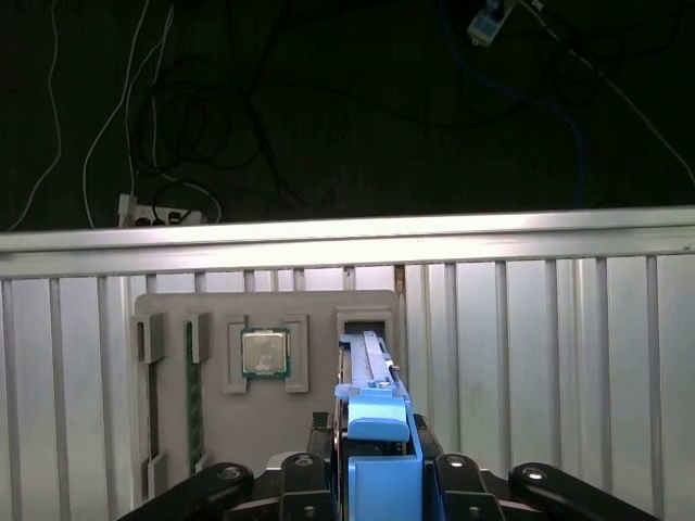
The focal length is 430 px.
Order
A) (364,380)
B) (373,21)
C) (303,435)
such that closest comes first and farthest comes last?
(364,380) < (303,435) < (373,21)

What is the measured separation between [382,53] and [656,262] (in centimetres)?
103.3

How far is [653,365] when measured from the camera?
0.34m

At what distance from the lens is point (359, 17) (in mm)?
1176

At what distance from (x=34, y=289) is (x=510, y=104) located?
118.8 centimetres

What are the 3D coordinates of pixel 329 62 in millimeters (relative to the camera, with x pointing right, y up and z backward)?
(-50, 563, -1180)

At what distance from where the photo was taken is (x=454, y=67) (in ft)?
3.87

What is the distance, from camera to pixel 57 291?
348 millimetres

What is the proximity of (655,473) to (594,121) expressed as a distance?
1.10 metres

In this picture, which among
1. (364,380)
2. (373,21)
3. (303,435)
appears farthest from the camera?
(373,21)

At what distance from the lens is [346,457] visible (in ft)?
0.41

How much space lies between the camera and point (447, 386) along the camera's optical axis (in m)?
0.34

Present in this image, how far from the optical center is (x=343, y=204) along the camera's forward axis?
1.18m

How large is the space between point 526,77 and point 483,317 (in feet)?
3.54

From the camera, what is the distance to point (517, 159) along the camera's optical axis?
3.881 ft

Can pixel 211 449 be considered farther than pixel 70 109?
No

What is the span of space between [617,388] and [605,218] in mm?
136

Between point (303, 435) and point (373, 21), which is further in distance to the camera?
point (373, 21)

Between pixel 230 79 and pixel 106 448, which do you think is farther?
pixel 230 79

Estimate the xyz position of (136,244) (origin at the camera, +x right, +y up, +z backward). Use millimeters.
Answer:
(-170, 17, -345)

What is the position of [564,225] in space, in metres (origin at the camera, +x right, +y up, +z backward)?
(0.172, 0.033, -0.338)

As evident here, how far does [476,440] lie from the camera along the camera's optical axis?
343mm

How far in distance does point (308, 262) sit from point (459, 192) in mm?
929
